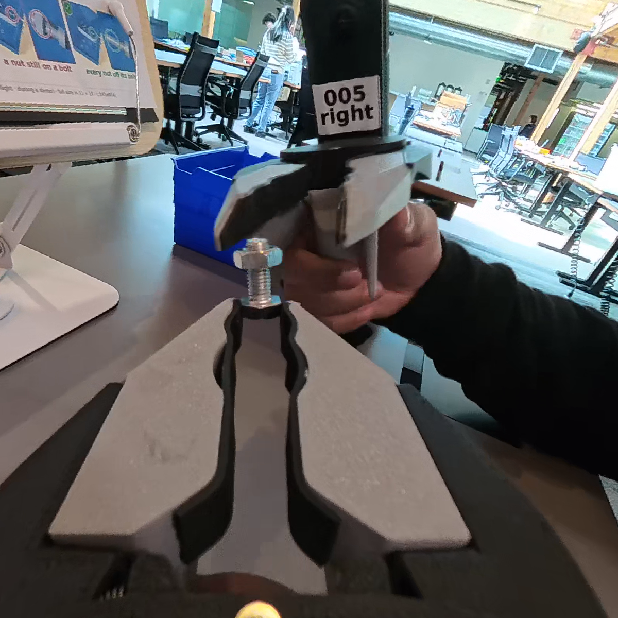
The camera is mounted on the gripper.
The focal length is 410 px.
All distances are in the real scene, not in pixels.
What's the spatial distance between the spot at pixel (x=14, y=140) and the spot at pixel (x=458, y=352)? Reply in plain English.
Approximately 31.8 centimetres.
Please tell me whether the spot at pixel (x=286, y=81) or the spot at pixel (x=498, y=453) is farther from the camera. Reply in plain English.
The farther one is the spot at pixel (x=286, y=81).
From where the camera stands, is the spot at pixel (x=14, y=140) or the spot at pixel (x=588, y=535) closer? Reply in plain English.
That's the spot at pixel (x=14, y=140).
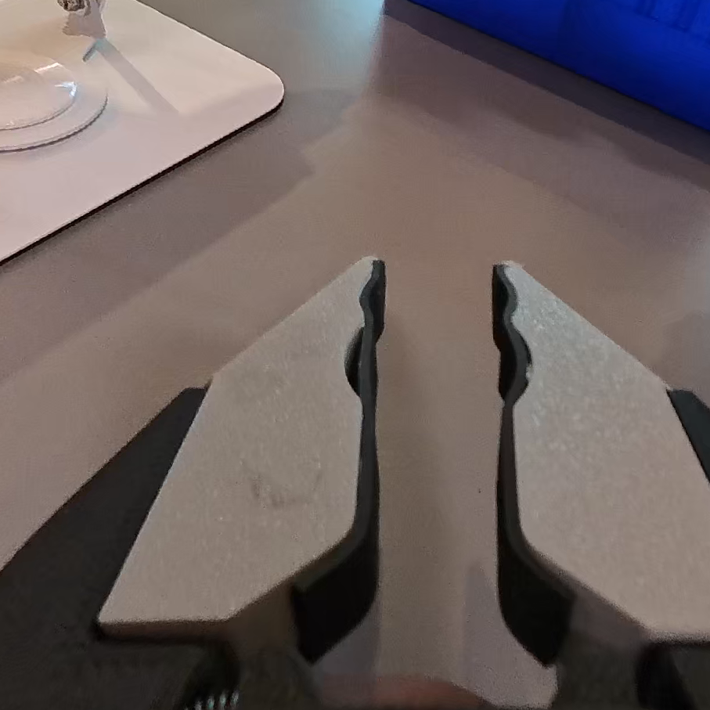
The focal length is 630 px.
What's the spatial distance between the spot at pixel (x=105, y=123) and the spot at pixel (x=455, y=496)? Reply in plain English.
Approximately 23.9 centimetres.
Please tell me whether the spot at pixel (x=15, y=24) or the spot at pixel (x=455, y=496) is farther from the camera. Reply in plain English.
The farther one is the spot at pixel (x=15, y=24).
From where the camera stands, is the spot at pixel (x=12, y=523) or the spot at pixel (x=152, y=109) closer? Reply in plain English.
That's the spot at pixel (x=12, y=523).
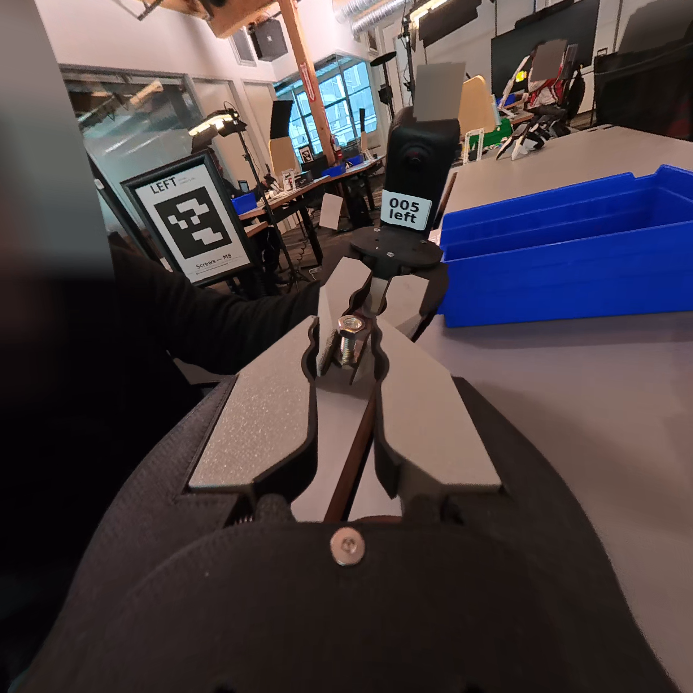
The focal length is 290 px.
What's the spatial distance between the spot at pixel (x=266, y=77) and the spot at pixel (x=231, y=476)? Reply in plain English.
Approximately 682.3 centimetres.
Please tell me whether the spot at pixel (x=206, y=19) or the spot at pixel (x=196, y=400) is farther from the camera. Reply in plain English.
The farther one is the spot at pixel (x=206, y=19).
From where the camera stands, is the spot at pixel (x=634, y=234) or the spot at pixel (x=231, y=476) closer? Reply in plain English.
That's the spot at pixel (x=231, y=476).
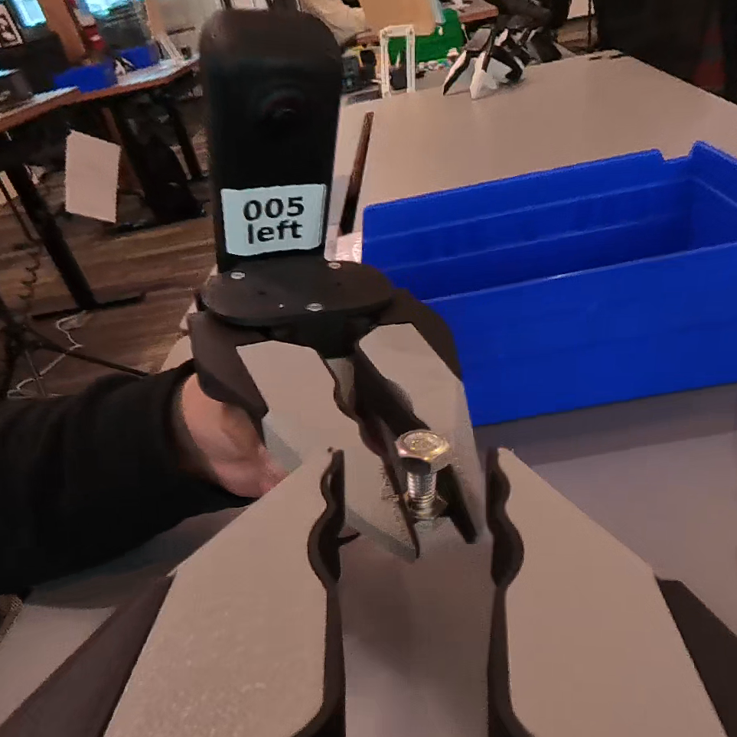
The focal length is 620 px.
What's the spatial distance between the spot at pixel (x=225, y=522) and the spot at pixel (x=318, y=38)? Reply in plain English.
Approximately 27.8 centimetres.
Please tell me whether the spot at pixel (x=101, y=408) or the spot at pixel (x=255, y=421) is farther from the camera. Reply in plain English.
The farther one is the spot at pixel (x=101, y=408).
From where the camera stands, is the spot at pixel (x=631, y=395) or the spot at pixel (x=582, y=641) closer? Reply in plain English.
That's the spot at pixel (x=582, y=641).
